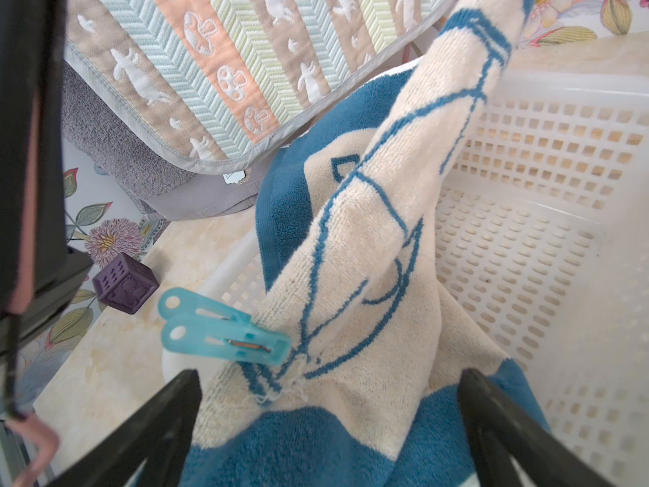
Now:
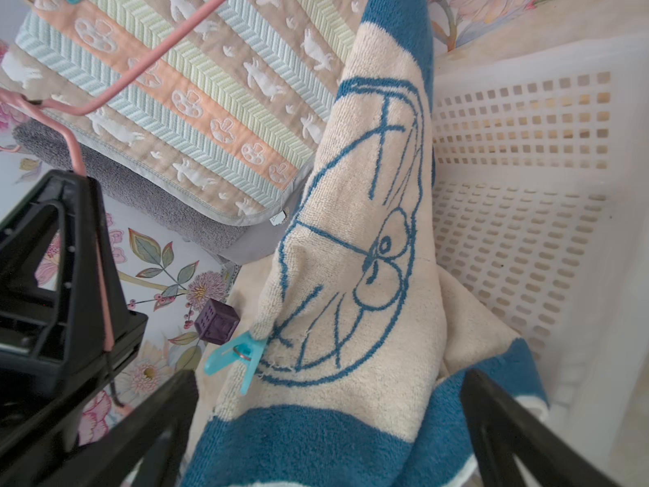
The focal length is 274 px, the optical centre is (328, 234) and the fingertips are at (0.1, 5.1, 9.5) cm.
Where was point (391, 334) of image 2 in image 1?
[383, 332]
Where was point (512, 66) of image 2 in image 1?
[561, 80]
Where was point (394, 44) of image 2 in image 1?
out of view
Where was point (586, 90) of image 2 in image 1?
[622, 127]
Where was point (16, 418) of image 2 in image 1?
out of view
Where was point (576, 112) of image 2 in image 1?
[601, 147]
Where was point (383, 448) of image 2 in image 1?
[363, 464]
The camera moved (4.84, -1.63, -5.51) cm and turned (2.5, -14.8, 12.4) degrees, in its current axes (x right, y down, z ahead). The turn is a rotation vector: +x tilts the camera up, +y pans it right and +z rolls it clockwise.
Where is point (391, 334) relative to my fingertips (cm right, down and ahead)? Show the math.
In image 1: (383, 332)
Lens distortion: small
With the camera's turn undone = (383, 332) rotated by (-2.5, 14.8, -12.4) degrees = (488, 333)
Disparity in x = 488 - 391 = 97 px
Pixels from centre = 488 - 328 = 160 px
Depth = (focal length * move right - pixels from centre * move ahead) / disparity = (274 * 4.84 - 160 * (-5.51)) / 97 = (1326.16 - (-881.6)) / 97 = 2207.76 / 97 = 22.8 cm
Right of the camera: about 5.3 cm
Down from the camera: about 7.8 cm
Offset = (right, down, depth) - fingertips = (5.3, 7.8, 22.8) - (0.1, 5.1, 9.5) = (5.2, 2.7, 13.3) cm
Between the fingers? no
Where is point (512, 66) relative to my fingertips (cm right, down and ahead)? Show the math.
In image 1: (561, 80)
Lens distortion: small
With the camera's turn undone = (561, 80) rotated by (-2.5, 14.8, -12.4) degrees = (654, -14)
Disparity in x = 654 - 512 = 142 px
Pixels from centre = 654 - 328 = 326 px
Depth = (focal length * move right - pixels from centre * move ahead) / disparity = (274 * 4.84 - 326 * (-5.51)) / 142 = (1326.16 - (-1796.26)) / 142 = 3122.42 / 142 = 22.0 cm
Right of the camera: about 14.9 cm
Down from the camera: about -12.6 cm
Offset = (right, down, depth) - fingertips = (14.9, -12.6, 22.0) - (0.1, 5.1, 9.5) = (14.8, -17.7, 12.5) cm
Between the fingers? no
